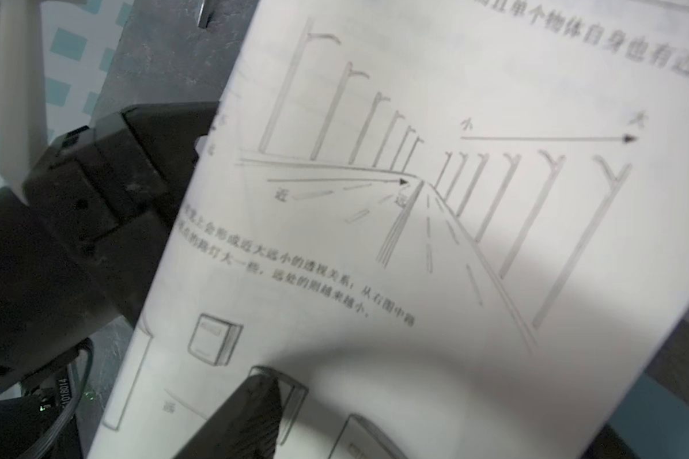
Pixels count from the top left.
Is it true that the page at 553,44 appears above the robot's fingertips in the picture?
yes

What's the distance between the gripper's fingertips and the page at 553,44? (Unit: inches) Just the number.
3.3

